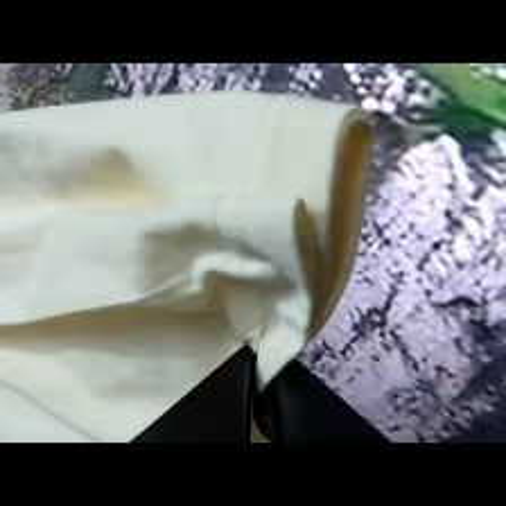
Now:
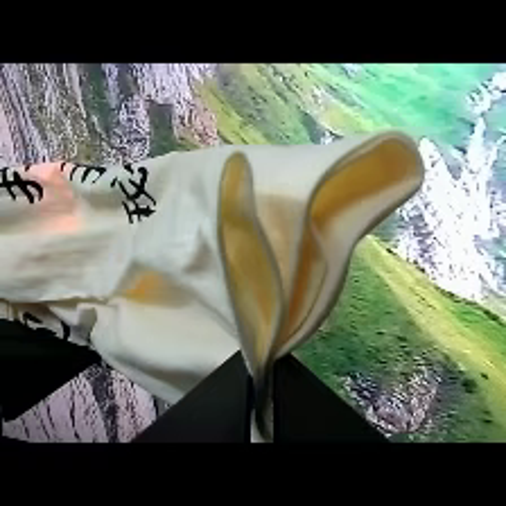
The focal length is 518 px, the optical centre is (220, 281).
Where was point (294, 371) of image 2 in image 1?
on the gripper
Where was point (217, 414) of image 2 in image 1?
on the gripper
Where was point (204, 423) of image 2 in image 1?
on the gripper
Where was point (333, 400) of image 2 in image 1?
on the gripper
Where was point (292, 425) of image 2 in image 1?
on the gripper
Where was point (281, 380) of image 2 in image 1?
on the gripper
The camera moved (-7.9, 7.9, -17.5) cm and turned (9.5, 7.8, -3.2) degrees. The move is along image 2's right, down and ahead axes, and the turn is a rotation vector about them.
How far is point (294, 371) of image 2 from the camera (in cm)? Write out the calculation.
Same point in image 1: it moves with the camera, so can't triangulate
Depth by eye ≈ 14.1 cm
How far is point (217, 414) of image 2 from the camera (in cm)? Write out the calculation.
Same point in image 1: it moves with the camera, so can't triangulate
Depth by eye ≈ 11.4 cm
